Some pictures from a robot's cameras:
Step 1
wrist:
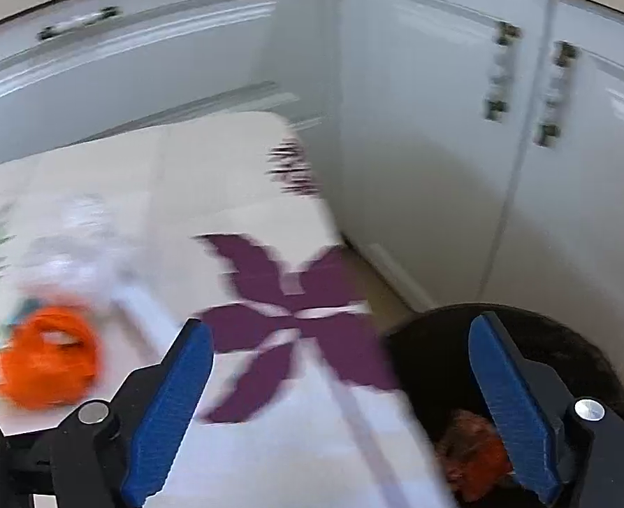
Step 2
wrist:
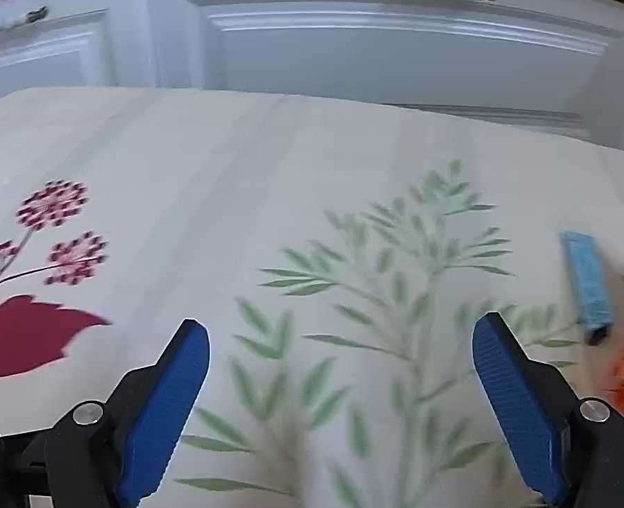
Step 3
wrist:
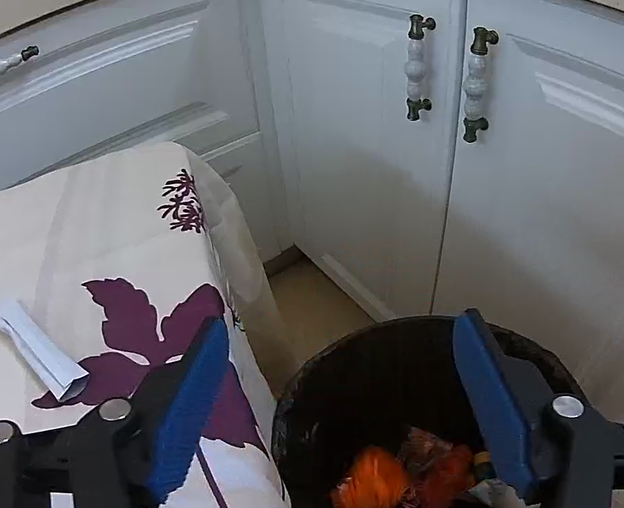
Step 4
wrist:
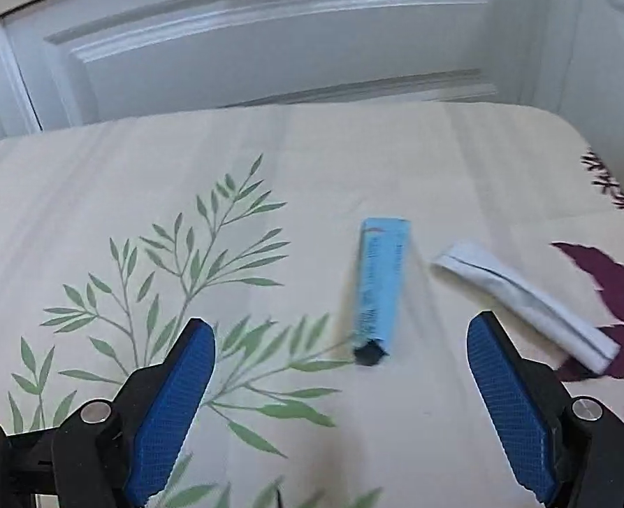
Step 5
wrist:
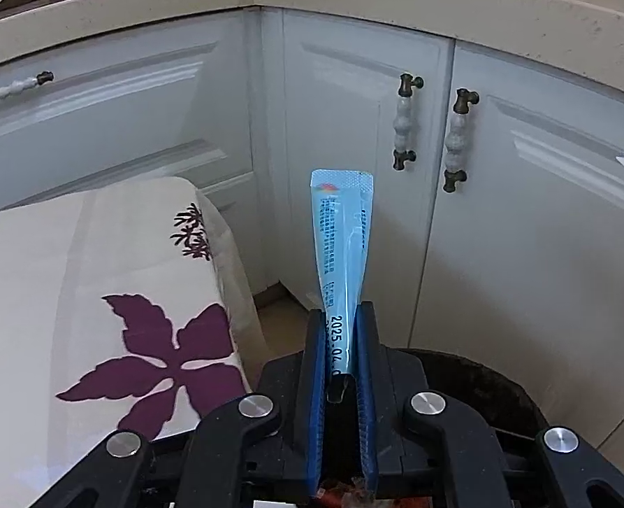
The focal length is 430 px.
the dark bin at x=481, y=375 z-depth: 41.2 centimeters
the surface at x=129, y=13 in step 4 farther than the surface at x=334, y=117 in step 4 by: 12.1 centimeters
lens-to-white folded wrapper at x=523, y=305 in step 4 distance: 16.8 centimeters
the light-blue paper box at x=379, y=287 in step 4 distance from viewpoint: 18.1 centimeters
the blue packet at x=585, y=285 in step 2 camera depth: 19.5 centimeters
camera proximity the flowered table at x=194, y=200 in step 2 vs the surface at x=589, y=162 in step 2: the flowered table at x=194, y=200 in step 2
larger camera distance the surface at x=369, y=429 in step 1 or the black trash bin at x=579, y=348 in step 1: the black trash bin at x=579, y=348 in step 1
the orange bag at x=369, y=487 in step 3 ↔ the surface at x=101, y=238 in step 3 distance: 32.9 centimeters
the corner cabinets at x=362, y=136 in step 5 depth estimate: 56.7 centimeters
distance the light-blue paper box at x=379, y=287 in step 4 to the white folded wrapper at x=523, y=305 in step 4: 6.4 centimeters
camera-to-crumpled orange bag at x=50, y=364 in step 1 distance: 14.8 centimeters
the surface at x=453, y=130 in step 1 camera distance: 53.9 centimeters
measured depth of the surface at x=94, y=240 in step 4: 23.5 centimeters
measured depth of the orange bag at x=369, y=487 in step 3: 37.5 centimeters
